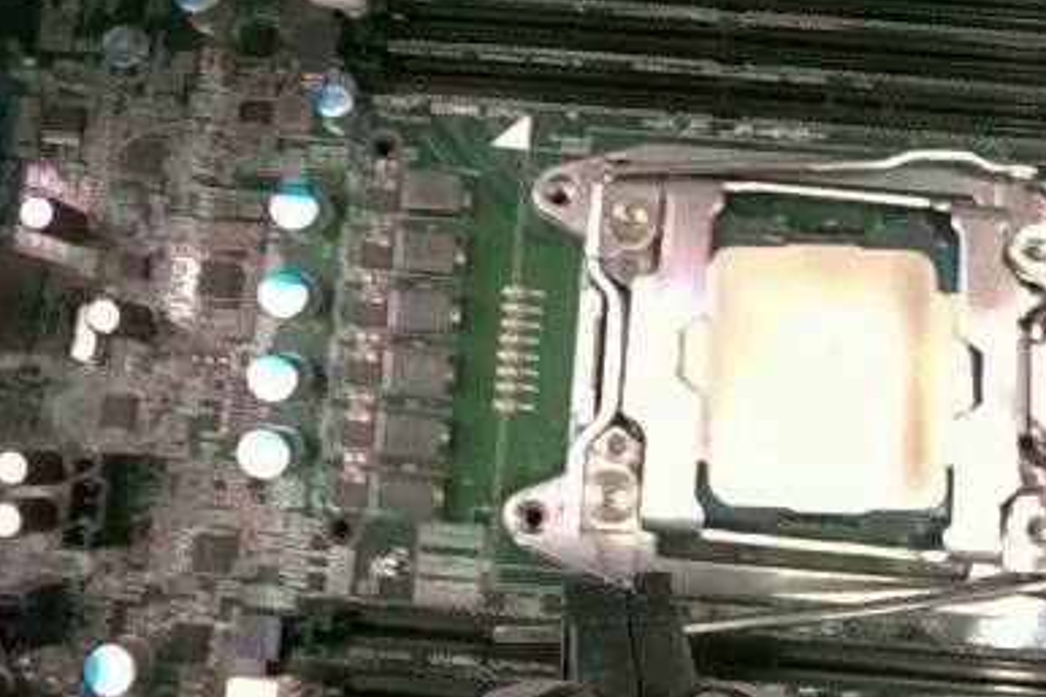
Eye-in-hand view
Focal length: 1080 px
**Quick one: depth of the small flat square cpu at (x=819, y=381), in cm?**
The small flat square cpu at (x=819, y=381) sits about 17.6 cm away.

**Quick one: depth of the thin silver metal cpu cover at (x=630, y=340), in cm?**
The thin silver metal cpu cover at (x=630, y=340) sits about 18.0 cm away.

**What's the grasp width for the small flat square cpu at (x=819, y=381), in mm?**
44 mm wide.

